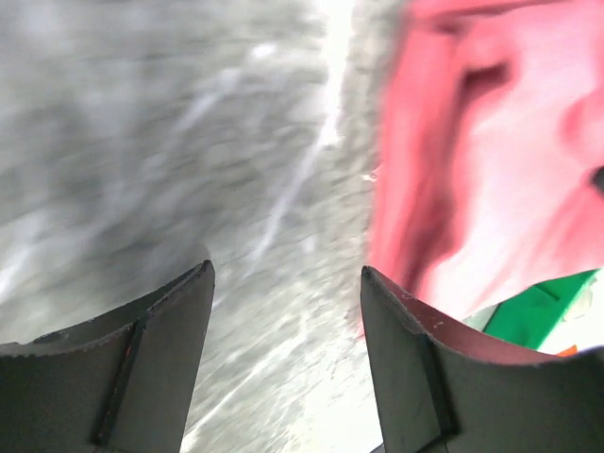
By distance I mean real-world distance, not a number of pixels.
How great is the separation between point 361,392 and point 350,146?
25.8 cm

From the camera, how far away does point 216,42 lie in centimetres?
11.1

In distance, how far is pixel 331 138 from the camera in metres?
0.158

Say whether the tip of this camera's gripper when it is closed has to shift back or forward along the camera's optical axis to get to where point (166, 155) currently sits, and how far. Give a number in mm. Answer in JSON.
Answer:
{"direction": "back", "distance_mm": 29}

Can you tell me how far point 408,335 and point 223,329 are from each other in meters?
0.120

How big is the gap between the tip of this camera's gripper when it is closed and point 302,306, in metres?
0.067

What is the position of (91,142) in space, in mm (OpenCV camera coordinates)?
(-60, -25, 106)

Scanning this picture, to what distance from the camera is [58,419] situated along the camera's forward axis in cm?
5.9

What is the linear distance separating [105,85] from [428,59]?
0.423 feet

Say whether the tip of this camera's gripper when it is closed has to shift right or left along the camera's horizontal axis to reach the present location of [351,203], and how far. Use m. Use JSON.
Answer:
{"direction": "right", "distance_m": 0.032}

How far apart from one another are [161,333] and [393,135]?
0.135 m

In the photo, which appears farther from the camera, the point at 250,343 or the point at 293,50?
the point at 250,343

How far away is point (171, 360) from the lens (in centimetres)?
10.3

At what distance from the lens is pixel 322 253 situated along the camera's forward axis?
19.6cm

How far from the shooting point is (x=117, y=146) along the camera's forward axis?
0.110 meters

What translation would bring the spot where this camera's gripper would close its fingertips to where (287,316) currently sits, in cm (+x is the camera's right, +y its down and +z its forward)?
(-0.2, 3.2, 5.8)

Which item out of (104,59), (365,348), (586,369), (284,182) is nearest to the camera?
(586,369)

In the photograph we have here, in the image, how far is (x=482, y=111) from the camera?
0.559 feet

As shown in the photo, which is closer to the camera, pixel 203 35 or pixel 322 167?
pixel 203 35

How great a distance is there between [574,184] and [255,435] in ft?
0.928

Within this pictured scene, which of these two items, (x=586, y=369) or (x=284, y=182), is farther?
(x=284, y=182)

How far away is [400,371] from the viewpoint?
9.1cm

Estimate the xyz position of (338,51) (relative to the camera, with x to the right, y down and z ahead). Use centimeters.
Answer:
(1.4, -6.6, 13.7)

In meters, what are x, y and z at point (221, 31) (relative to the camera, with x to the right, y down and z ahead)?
(-0.024, -0.059, 0.110)

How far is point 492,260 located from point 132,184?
216 mm

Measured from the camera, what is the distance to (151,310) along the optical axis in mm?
94

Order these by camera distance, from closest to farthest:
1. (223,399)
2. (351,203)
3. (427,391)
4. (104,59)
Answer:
(427,391)
(104,59)
(351,203)
(223,399)
